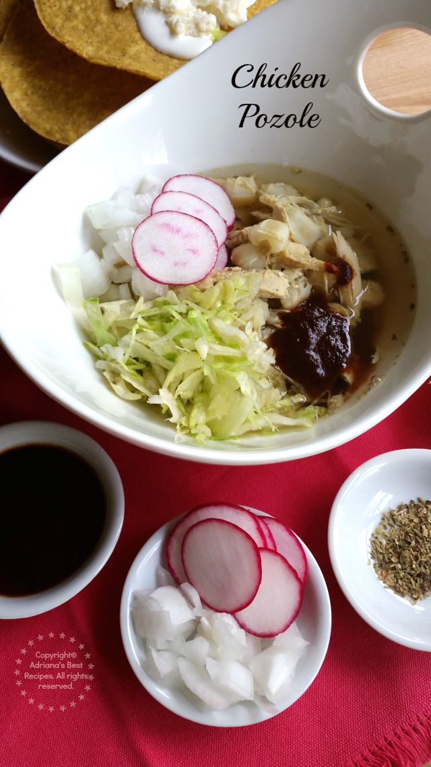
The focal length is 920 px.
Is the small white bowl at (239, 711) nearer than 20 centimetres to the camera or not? No
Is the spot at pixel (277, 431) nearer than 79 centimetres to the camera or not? Yes
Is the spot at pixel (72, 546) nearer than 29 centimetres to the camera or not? No
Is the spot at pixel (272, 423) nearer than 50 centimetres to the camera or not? Yes
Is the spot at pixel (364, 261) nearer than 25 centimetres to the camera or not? No
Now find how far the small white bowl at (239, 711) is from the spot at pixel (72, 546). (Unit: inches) 3.7 inches
